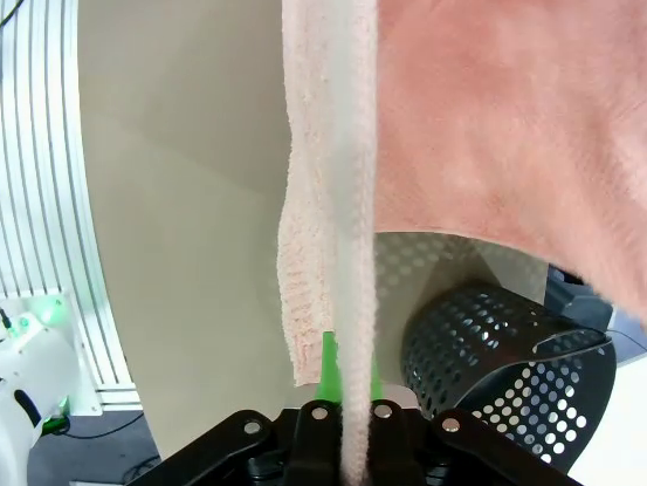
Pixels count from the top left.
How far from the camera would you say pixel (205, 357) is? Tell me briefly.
51 cm.
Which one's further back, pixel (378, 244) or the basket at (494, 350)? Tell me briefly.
Probably pixel (378, 244).
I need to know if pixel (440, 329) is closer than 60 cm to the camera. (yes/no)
yes
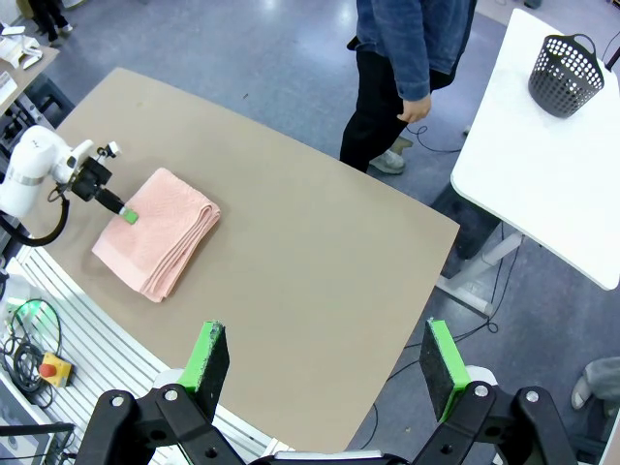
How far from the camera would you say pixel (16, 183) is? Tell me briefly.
50 cm.
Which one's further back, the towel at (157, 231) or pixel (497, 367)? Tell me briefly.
Probably pixel (497, 367).
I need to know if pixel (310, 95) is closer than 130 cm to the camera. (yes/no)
no
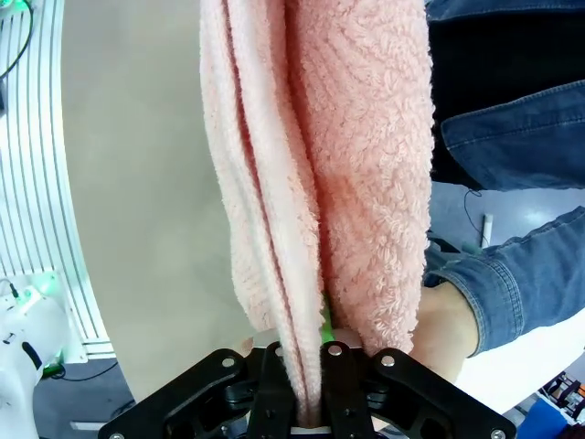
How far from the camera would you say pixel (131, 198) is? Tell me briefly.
47 cm.
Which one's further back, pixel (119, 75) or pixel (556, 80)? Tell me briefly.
Probably pixel (119, 75).
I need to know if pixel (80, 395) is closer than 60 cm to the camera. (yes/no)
no
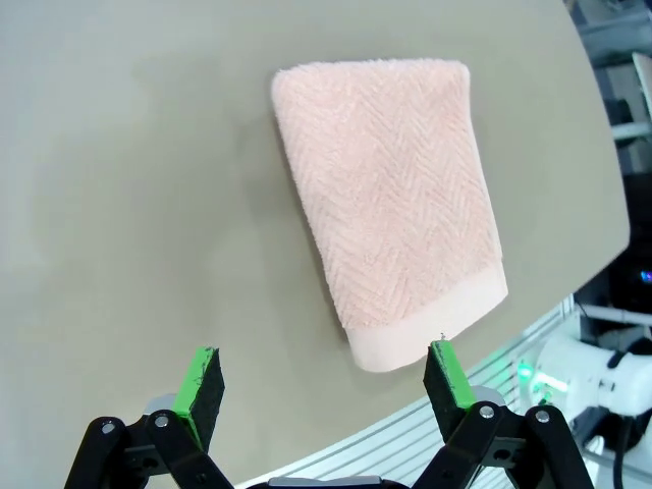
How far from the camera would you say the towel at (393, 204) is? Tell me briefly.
29 cm.
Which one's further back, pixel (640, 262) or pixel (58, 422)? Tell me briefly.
Probably pixel (640, 262).
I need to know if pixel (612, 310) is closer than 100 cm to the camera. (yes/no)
no
